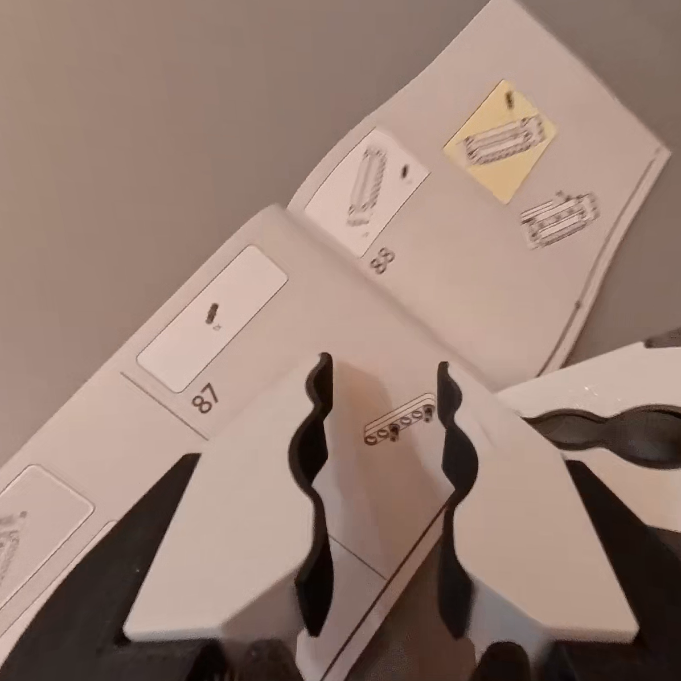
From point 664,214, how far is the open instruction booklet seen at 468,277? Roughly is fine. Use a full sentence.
The Euclidean distance from point 664,214 to the open instruction booklet seen at 468,277 measures 14 cm.
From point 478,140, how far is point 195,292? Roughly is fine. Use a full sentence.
The Euclidean distance from point 478,140 to point 195,292 measures 15 cm.
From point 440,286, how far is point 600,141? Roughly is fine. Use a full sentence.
The Euclidean distance from point 440,286 to point 600,141 measures 14 cm.
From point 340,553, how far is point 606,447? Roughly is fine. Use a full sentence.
The Euclidean distance from point 340,553 to point 606,447 measures 10 cm.
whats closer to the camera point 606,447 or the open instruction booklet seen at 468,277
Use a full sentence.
For point 606,447 versus the open instruction booklet seen at 468,277, closer to the camera is point 606,447.
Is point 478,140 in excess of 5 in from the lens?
Yes.
